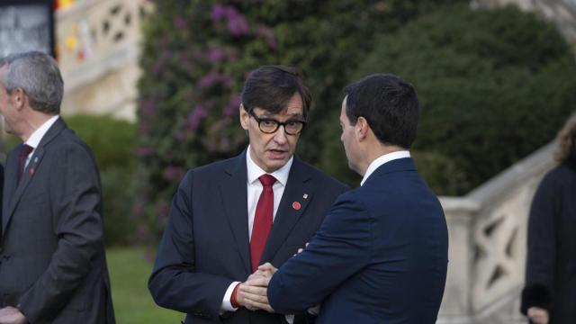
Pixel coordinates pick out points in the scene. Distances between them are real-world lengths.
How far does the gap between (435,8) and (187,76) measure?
279 centimetres

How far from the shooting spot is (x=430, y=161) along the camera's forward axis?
49.6 ft

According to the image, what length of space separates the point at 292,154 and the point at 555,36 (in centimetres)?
1171

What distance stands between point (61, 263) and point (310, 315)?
1429mm

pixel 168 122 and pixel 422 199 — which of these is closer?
pixel 422 199

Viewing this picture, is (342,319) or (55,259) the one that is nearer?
(342,319)

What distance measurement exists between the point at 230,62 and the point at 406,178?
43.8 ft

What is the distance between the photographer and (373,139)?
21.7 feet

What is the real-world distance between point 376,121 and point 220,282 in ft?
3.10

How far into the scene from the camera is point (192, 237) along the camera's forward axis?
7261 mm

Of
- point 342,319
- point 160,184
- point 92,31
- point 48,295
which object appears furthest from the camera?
point 92,31

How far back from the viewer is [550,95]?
16.6 metres

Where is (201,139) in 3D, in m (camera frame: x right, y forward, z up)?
(-0.93, 20.57, 0.24)

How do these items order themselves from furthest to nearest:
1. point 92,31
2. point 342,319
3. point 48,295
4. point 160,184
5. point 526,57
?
1. point 92,31
2. point 160,184
3. point 526,57
4. point 48,295
5. point 342,319

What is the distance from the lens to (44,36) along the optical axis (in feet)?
49.6

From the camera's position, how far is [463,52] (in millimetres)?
17748

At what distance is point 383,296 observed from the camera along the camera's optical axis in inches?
252

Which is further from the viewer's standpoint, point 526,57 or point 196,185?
point 526,57

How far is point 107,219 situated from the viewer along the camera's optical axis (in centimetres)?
2501

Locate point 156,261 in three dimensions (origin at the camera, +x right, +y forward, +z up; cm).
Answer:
(-50, 733, -38)

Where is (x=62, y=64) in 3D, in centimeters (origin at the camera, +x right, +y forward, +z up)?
(-432, 3698, 187)

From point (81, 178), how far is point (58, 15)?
95.0ft

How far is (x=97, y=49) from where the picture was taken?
118 ft
